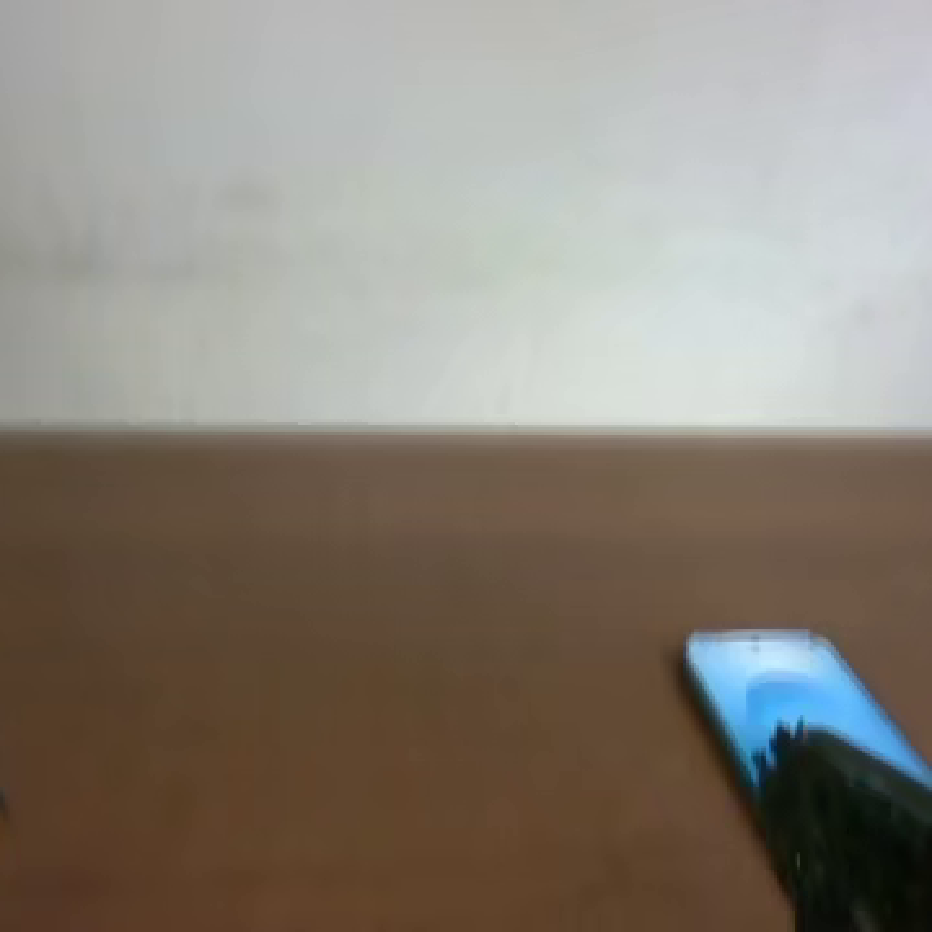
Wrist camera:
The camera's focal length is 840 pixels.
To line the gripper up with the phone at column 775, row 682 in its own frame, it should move 174 millimetres right and 185 millimetres down.
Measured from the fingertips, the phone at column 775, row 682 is 343 millimetres away.
